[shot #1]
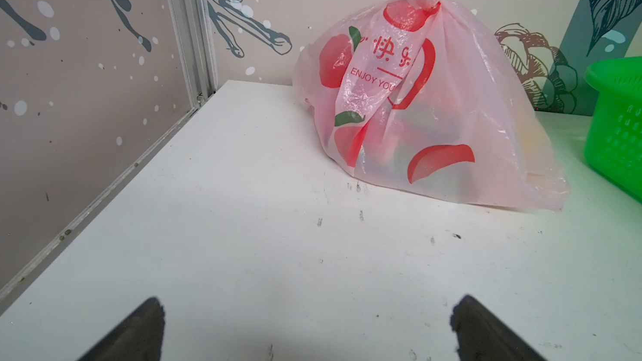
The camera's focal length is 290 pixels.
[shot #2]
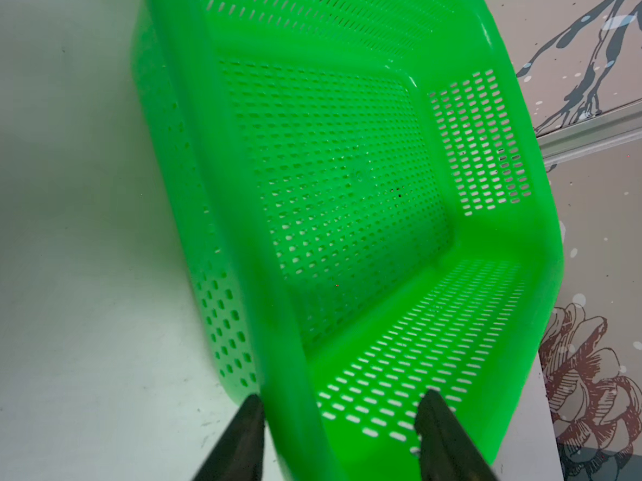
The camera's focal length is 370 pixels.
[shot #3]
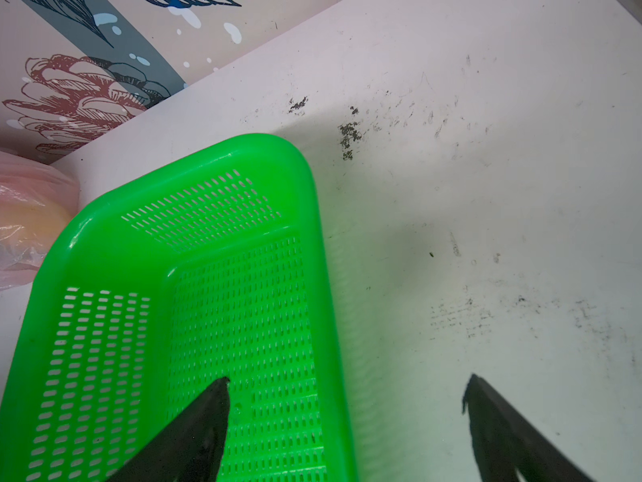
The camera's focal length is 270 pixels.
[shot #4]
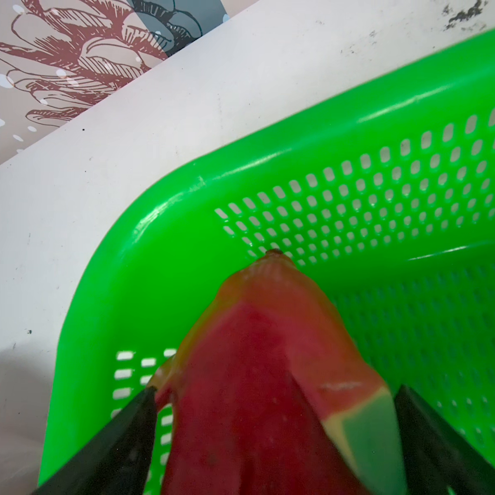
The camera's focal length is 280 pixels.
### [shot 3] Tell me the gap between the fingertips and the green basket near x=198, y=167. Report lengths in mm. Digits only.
206

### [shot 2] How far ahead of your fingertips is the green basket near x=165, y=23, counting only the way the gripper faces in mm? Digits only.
48

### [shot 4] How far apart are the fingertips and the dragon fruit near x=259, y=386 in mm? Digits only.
23

